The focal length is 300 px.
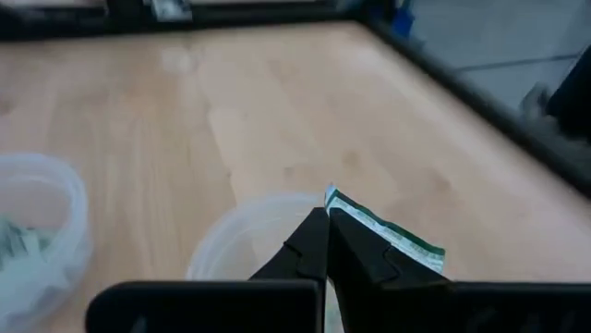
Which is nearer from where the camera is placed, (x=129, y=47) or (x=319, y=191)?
(x=319, y=191)

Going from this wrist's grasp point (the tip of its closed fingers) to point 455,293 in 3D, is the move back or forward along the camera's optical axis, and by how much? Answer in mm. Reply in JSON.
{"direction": "back", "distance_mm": 75}

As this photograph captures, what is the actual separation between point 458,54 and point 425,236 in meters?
2.38

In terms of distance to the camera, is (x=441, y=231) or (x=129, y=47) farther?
(x=129, y=47)

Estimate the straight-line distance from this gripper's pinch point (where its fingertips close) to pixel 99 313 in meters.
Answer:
0.08

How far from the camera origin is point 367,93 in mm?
369

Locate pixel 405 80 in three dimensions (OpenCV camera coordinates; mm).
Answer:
(147, -118, 401)

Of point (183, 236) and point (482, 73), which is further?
point (482, 73)

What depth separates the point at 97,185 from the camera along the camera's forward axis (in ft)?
0.76

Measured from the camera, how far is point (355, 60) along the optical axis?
42.9 centimetres

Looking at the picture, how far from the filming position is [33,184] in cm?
18.6

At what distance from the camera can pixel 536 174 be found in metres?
0.29

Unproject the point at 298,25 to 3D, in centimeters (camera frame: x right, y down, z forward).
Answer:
(0.3, -24.0, 50.1)

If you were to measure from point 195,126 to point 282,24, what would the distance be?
0.29m

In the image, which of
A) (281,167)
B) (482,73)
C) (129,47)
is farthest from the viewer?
(482,73)

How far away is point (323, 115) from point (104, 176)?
214mm

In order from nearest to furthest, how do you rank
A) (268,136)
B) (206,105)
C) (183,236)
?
1. (183,236)
2. (268,136)
3. (206,105)

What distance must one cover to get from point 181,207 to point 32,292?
0.309ft

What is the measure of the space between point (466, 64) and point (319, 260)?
2.46 m

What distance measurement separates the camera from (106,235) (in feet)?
0.67

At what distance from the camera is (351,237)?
80mm

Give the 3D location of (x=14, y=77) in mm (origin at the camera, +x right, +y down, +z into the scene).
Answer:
(-309, -99, 323)

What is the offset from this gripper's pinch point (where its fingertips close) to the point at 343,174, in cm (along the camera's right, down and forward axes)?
(3.2, -1.3, 15.8)

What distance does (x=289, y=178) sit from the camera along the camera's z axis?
0.845ft

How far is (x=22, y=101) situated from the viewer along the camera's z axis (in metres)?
0.30

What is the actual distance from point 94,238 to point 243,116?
0.17 metres

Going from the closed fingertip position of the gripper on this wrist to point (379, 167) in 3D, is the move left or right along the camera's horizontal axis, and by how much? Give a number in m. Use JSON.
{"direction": "right", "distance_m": 0.066}
